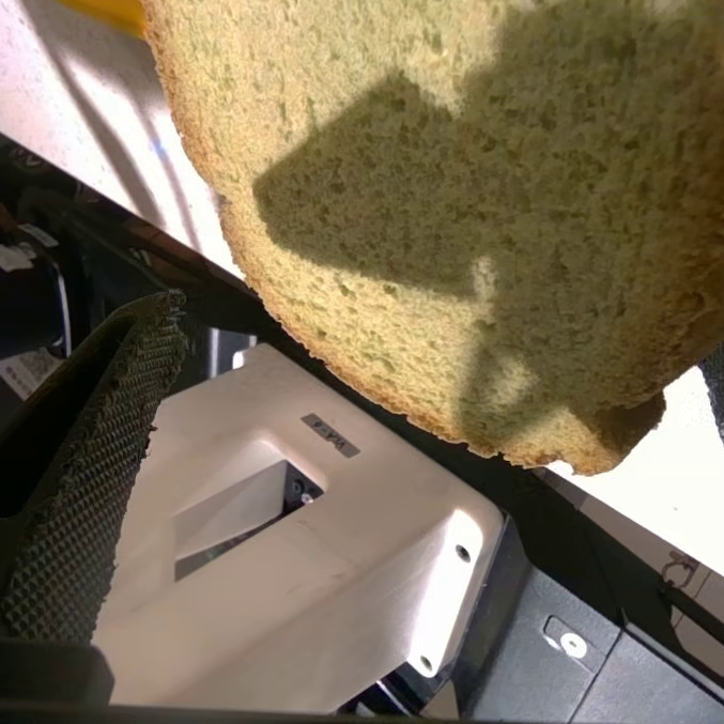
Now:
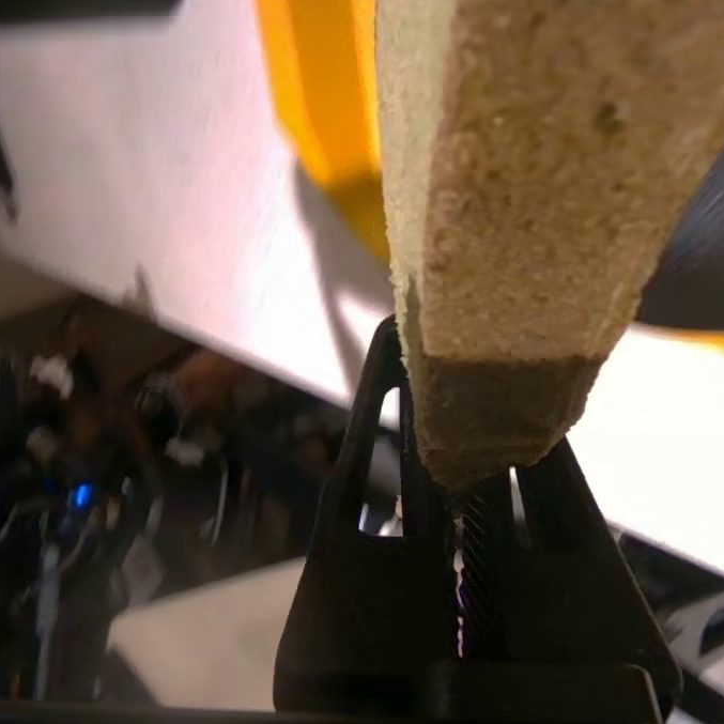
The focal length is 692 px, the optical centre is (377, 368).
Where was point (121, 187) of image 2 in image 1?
out of view
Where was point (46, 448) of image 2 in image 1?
out of view
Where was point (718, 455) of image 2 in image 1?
hidden
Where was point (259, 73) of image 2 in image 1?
out of view
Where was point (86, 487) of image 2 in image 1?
out of view
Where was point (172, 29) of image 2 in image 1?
out of view
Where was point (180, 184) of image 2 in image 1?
out of view
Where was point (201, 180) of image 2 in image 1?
out of view
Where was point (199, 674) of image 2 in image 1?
out of view
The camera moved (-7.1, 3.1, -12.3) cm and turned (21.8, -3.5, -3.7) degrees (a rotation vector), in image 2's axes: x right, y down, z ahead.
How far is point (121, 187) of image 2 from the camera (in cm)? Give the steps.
In image 1: out of view, so can't triangulate
Depth by eye: about 53.3 cm
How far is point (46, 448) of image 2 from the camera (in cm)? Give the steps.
In image 1: out of view, so can't triangulate
Depth by eye: about 57.4 cm
